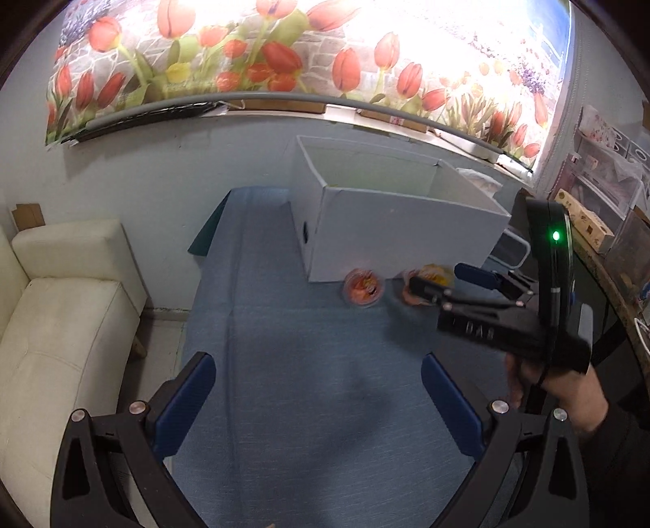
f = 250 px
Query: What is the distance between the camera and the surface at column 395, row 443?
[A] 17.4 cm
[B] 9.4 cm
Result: A
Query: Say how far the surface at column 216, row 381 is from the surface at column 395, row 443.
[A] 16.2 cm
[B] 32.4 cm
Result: A
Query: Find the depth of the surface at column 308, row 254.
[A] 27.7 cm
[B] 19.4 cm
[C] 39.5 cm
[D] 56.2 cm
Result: A
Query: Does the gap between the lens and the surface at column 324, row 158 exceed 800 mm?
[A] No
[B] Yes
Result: A
